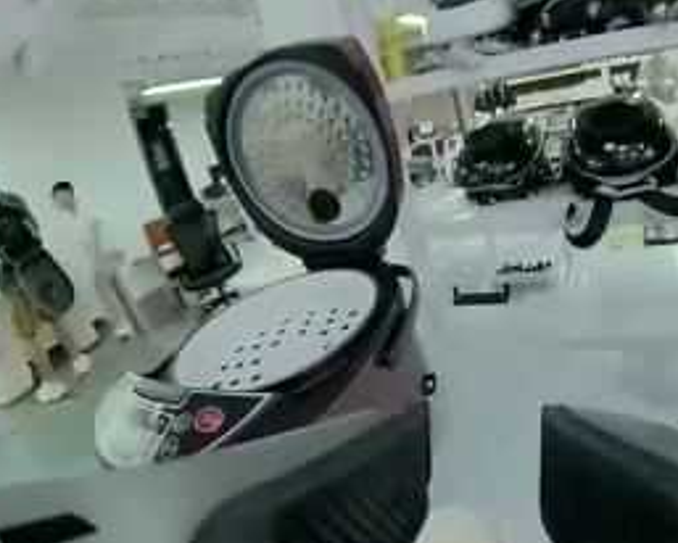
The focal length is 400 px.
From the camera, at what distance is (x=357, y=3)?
1008 mm

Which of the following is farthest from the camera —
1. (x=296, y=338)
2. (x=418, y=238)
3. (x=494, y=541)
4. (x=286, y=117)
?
(x=418, y=238)

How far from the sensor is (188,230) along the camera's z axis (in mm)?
4112

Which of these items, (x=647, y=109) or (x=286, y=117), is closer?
(x=286, y=117)

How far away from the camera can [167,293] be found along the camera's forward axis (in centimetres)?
432.0

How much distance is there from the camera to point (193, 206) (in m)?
4.21

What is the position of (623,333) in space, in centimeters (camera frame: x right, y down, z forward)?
(80.3, 20.9, 96.3)

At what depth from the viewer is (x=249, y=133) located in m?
0.54

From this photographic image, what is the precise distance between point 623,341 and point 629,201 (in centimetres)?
43.0

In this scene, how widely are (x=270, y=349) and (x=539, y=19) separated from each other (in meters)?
0.95

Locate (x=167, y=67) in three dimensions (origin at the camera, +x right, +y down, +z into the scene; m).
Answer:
(-2.292, -2.444, 4.808)

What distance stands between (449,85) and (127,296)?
12.917 feet

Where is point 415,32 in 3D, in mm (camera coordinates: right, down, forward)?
(186, -693, 1032)

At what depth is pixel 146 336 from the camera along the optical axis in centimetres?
409.7

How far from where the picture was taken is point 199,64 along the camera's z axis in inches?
193.61

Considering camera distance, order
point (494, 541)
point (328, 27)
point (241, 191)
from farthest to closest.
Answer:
point (328, 27), point (241, 191), point (494, 541)

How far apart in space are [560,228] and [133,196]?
448.1 cm

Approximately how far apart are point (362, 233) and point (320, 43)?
235mm

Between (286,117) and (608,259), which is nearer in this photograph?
(286,117)

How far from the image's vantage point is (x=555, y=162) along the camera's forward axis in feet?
3.88

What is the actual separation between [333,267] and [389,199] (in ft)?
0.44

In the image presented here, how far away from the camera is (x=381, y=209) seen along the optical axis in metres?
0.49

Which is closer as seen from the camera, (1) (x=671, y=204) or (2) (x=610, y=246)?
(1) (x=671, y=204)
